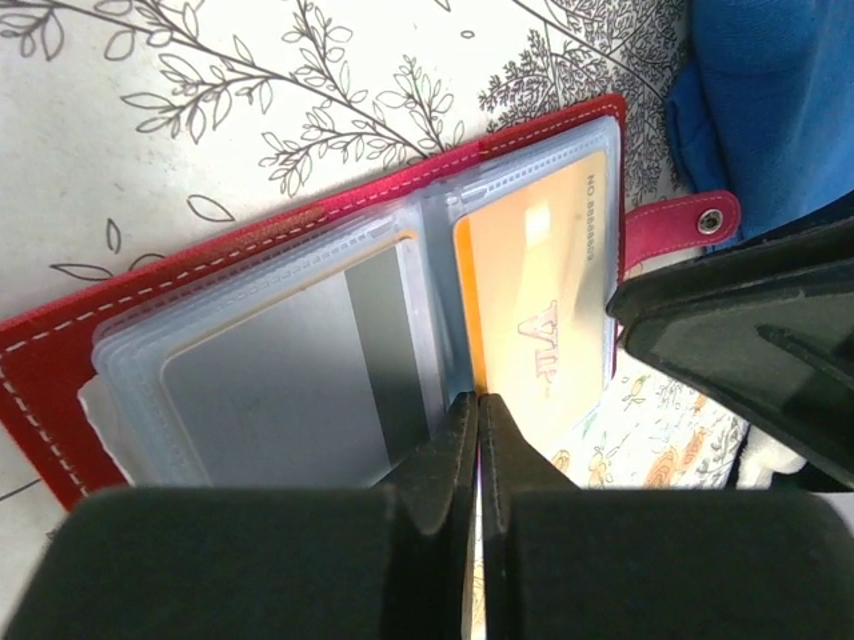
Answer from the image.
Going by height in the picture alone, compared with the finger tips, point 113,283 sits higher.
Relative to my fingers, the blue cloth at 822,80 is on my right.
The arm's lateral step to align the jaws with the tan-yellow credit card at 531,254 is 0.012 m to the right.
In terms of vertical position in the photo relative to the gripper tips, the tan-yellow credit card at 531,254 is further up.
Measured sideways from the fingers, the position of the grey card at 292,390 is 0.033 m to the left.
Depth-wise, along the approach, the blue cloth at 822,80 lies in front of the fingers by 0.112 m.
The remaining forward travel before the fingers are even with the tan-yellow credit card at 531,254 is 0.023 m.
